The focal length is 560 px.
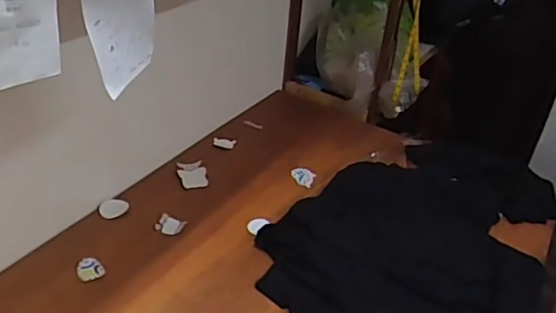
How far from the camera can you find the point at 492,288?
113.6cm

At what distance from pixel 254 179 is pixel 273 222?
0.189 meters

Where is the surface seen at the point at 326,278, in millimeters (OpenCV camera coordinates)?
(100, 249, 1154)

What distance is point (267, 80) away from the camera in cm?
177.7

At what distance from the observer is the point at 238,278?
3.673ft

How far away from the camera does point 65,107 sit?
3.610 ft

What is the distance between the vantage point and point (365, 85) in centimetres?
166.7

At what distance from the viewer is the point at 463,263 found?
1.222 meters

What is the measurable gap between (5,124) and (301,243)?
2.032 ft

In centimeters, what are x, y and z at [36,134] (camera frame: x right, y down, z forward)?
(-45.9, -4.2, 106.9)

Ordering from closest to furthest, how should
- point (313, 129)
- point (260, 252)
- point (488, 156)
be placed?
1. point (260, 252)
2. point (488, 156)
3. point (313, 129)

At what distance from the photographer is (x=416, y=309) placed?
1.146 m

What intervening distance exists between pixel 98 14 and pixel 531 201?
1.174 meters

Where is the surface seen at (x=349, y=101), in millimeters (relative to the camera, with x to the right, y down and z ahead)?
(218, -167, 1684)

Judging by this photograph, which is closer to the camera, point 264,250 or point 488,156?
point 264,250

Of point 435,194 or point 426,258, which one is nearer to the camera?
point 426,258

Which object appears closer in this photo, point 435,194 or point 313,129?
point 435,194

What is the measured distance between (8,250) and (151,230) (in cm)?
28.1

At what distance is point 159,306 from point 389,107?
0.951 metres

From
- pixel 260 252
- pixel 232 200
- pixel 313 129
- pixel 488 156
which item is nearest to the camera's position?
pixel 260 252

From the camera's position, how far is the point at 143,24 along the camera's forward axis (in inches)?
28.45

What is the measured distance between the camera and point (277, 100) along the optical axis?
1.754 meters

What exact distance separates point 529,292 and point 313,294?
50.2cm
